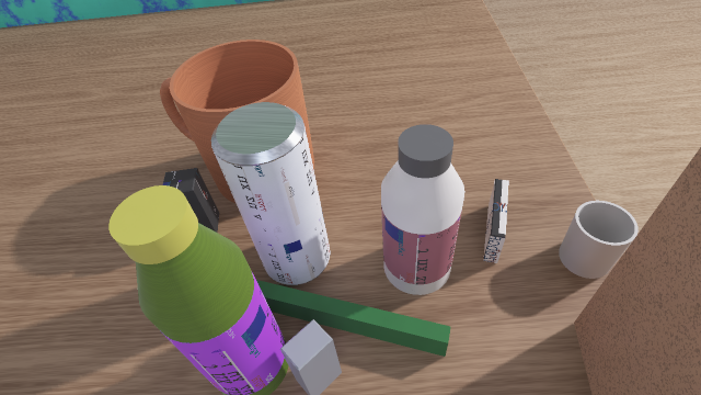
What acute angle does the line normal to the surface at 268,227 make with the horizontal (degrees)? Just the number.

0

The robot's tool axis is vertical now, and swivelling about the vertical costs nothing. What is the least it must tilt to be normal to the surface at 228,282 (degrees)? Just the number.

68

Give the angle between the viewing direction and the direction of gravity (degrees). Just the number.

42

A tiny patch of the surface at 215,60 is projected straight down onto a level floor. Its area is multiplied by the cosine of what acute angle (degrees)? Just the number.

90

